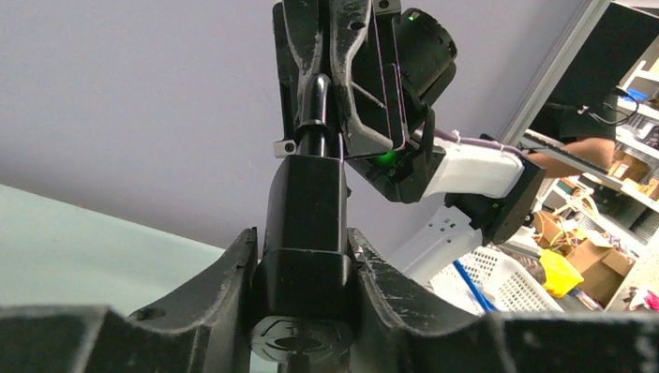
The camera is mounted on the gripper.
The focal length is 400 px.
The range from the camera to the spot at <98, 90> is 68 cm.
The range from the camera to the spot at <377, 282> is 9 cm.
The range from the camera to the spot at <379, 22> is 25 cm.
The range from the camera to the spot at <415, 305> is 8 cm.
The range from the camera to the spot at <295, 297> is 10 cm.
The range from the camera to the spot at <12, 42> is 63 cm.
